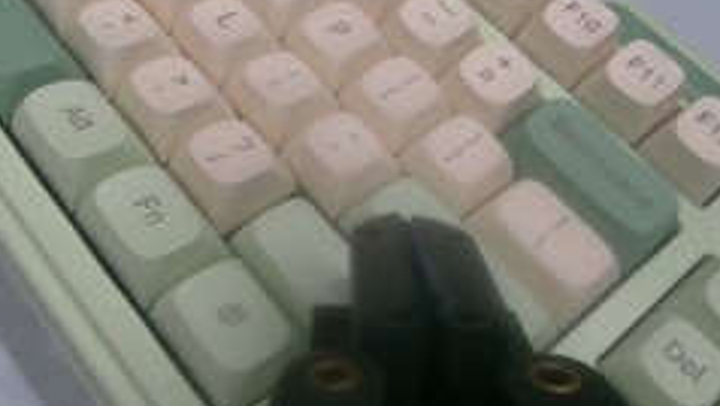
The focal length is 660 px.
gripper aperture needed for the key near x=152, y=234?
0.017 metres
